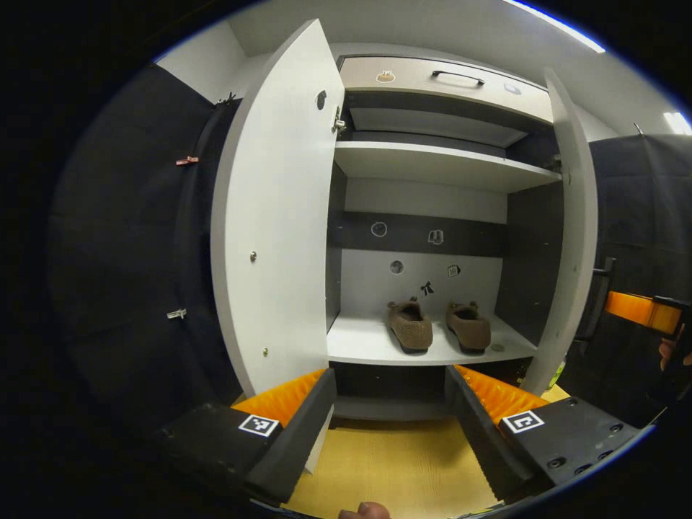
What distance separates the shoe cabinet near [432, 166] from the camera? -> about 45.1 cm
How far away from the viewer does pixel [233, 177] sit? -> about 13.5 cm
Pixel [314, 137] is how far from the camera? -> about 27.0 cm
Need depth of pixel [362, 130] from the camera. -> about 60.9 cm
From the camera's point of view, is pixel [414, 248] or pixel [215, 200] farther away? -> pixel [414, 248]
Depth estimate for pixel [444, 344], please. -> about 44.4 cm
